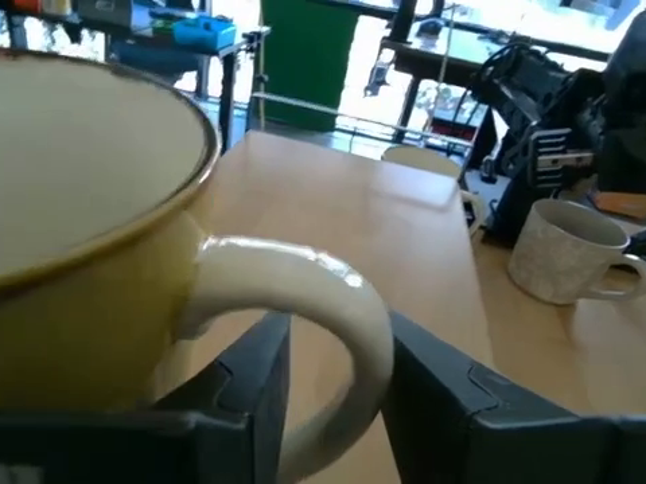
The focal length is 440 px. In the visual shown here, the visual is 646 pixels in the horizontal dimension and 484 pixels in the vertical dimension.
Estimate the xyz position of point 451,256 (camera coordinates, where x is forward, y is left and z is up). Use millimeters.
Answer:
(292, -83, -9)

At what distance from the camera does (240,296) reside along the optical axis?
0.076 metres

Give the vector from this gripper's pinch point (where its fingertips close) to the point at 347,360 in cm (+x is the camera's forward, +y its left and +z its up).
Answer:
(8.7, -1.0, -3.3)

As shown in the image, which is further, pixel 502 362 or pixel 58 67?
pixel 502 362

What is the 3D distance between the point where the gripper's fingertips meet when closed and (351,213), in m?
0.210

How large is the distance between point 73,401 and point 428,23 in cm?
137.6

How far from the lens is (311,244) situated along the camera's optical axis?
27.0cm

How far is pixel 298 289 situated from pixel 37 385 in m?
0.043

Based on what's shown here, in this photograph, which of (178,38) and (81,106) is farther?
(178,38)

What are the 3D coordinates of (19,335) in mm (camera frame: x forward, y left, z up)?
(57, 42, -13)

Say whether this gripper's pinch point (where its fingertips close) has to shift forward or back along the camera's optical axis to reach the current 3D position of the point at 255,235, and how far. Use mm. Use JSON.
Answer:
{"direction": "forward", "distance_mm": 154}

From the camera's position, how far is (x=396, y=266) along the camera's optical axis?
268mm

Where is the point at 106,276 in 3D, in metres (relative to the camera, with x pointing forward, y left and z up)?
(0.062, 0.032, -0.005)

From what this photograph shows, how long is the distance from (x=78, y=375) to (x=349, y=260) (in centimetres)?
20.6

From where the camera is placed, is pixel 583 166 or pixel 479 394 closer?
pixel 479 394

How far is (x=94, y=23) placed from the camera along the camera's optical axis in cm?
177.2

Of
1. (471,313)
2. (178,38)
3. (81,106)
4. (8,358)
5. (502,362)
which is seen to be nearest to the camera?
(8,358)

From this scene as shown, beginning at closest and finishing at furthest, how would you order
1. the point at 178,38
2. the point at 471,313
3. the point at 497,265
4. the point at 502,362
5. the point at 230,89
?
the point at 471,313
the point at 502,362
the point at 497,265
the point at 178,38
the point at 230,89

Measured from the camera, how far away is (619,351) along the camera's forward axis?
0.492 metres

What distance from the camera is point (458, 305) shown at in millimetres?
248

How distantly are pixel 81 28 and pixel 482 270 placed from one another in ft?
6.614

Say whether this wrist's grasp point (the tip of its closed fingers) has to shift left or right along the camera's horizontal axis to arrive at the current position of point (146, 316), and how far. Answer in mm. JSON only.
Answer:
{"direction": "left", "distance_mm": 31}

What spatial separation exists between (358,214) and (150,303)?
25.3 centimetres

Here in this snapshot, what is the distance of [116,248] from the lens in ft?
0.200

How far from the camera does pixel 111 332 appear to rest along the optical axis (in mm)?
67

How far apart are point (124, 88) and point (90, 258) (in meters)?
0.063

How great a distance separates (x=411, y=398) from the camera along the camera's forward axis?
79 mm
